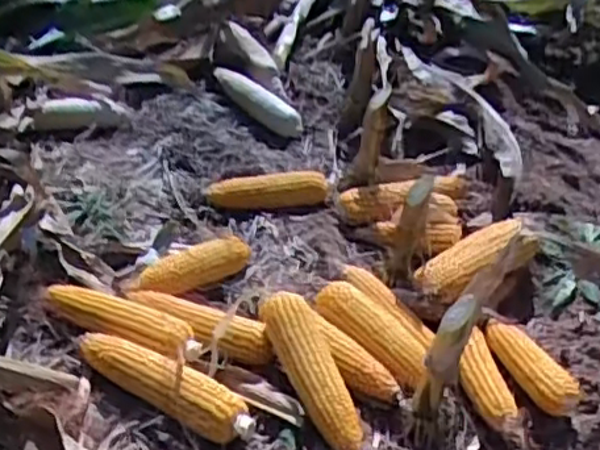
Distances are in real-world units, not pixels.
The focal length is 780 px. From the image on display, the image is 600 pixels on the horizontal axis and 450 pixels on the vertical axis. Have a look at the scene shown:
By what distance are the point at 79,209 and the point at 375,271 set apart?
0.478m

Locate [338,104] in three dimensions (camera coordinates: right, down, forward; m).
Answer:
(0.079, -0.246, 1.586)

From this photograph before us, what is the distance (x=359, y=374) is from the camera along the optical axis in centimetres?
97.5

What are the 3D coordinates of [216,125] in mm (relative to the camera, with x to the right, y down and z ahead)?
(-160, -190, 1480)

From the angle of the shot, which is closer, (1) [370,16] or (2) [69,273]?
(2) [69,273]

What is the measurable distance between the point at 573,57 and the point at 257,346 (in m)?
1.289

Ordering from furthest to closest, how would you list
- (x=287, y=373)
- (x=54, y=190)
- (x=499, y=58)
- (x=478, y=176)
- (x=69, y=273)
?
(x=499, y=58) > (x=478, y=176) > (x=54, y=190) > (x=69, y=273) > (x=287, y=373)

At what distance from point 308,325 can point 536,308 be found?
14.73 inches

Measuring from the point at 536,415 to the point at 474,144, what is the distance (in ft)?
2.140

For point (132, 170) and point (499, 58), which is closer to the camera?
point (132, 170)

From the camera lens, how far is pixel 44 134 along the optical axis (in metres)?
1.394

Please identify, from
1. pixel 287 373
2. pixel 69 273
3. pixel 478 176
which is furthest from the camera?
pixel 478 176

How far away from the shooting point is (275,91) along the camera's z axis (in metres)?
1.602

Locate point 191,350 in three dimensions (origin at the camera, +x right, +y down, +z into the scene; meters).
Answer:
(-0.136, 0.157, 0.967)

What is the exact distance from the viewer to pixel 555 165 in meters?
1.462

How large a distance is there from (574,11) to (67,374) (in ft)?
4.118

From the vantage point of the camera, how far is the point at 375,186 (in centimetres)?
131.6

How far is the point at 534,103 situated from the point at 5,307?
1.205m

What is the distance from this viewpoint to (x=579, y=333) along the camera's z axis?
1.091 m

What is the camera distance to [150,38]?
5.412ft

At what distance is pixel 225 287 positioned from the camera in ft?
3.641

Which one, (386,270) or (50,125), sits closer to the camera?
(386,270)

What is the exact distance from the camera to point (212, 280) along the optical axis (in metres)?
1.097
